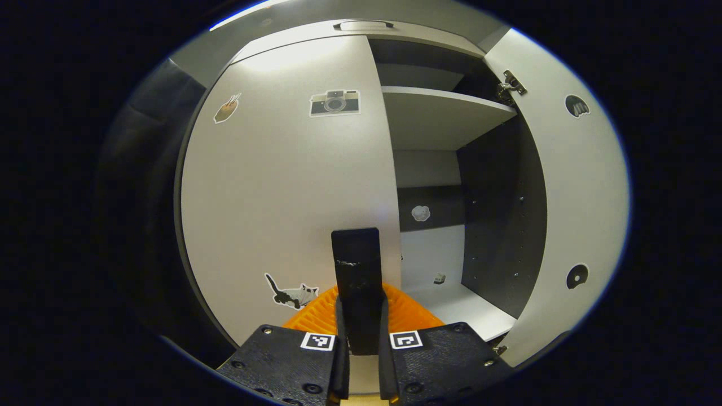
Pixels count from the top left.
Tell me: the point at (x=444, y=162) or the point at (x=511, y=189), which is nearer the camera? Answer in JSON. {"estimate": "point at (x=511, y=189)"}
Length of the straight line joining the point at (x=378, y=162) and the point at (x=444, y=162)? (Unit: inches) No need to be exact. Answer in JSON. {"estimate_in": 15}
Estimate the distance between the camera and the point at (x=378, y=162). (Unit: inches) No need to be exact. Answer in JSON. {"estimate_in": 6}
